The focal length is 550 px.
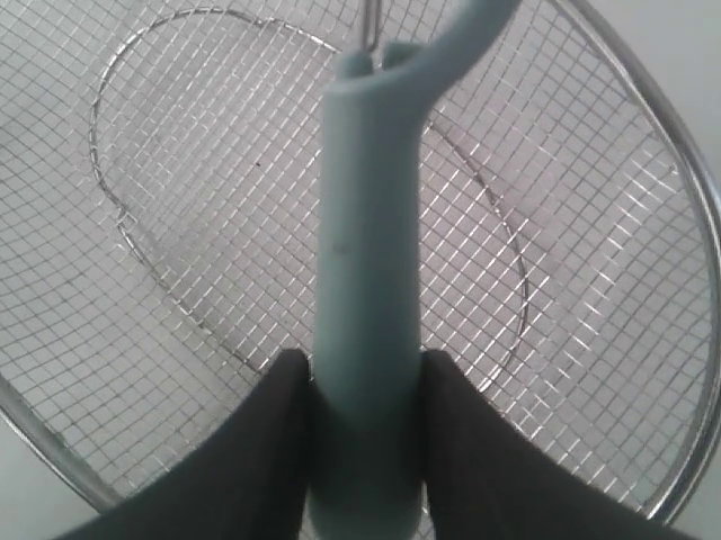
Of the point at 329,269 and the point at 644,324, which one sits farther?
the point at 644,324

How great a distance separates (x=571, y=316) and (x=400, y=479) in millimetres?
124

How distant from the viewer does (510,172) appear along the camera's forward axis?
20.8 centimetres

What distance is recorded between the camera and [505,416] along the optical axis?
207mm

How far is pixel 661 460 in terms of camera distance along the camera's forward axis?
19.6 centimetres

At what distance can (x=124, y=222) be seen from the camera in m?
0.245

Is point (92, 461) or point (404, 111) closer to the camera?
point (404, 111)

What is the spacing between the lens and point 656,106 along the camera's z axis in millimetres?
148

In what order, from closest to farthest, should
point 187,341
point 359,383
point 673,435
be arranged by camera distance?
point 359,383 → point 673,435 → point 187,341

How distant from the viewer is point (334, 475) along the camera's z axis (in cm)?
10.1

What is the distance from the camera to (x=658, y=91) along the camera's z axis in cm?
14.9

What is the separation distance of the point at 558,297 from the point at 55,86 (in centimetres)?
23.5

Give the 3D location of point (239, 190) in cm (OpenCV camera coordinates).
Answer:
(-5.1, -2.3, 23.4)

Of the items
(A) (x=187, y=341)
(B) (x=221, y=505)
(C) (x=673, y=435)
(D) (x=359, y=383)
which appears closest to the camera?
(B) (x=221, y=505)

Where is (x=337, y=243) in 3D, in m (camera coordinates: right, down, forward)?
(-0.004, 0.000, 0.103)

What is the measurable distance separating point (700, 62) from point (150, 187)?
0.728 feet

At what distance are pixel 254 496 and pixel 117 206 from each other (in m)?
0.207

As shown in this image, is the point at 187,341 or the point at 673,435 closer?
the point at 673,435

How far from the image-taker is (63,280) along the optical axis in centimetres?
24.8

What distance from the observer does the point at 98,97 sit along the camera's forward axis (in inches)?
9.85

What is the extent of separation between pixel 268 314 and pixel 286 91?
93 millimetres

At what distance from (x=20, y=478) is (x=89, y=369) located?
60 mm

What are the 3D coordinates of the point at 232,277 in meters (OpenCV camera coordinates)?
(-0.053, 0.014, 0.232)
